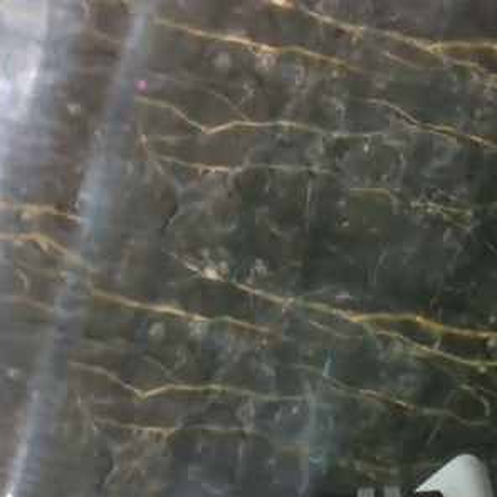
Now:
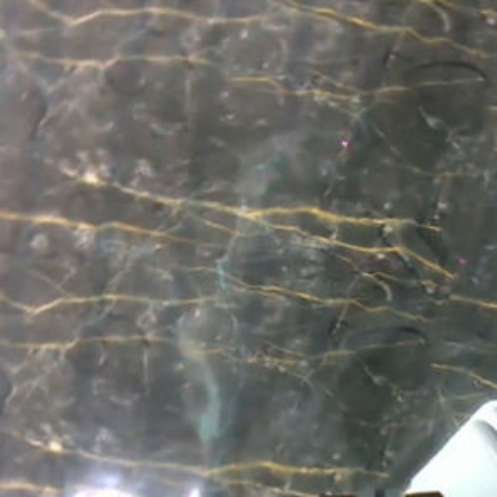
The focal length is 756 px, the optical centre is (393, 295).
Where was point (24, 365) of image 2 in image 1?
[127, 445]
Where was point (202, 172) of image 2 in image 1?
[313, 274]
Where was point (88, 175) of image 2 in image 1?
[208, 271]
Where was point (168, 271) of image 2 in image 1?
[272, 366]
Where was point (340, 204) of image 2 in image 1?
[444, 314]
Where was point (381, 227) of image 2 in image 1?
[485, 340]
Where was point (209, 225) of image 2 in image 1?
[314, 326]
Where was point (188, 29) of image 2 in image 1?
[314, 142]
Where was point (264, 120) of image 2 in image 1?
[377, 228]
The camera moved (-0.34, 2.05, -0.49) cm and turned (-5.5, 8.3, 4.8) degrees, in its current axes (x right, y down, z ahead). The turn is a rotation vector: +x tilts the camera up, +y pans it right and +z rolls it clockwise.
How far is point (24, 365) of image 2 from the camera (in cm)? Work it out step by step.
In image 1: (127, 445)
Lens distortion: small
Without the rotation = (127, 445) rotated by (5.5, -8.3, -4.8) degrees = (14, 405)
Disparity in y = 405 - 365 = 40 px
Pixels from centre = 405 - 295 = 110 px
Depth = (focal length * move down - pixels from centre * move ahead) / disparity = (756 * 2.05 - 110 * (-0.49)) / 40 = (1549.8 - (-53.9)) / 40 = 1603.7 / 40 = 40.1 cm
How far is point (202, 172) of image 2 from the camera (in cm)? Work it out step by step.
In image 1: (313, 274)
Lens distortion: small
Without the rotation = (313, 274) rotated by (5.5, -8.3, -4.8) degrees = (194, 211)
Disparity in y = 211 - 172 = 39 px
Pixels from centre = 211 - 295 = -84 px
Depth = (focal length * move down - pixels from centre * move ahead) / disparity = (756 * 2.05 - (-84) * (-0.49)) / 39 = (1549.8 - 41.16) / 39 = 1508.64 / 39 = 38.7 cm
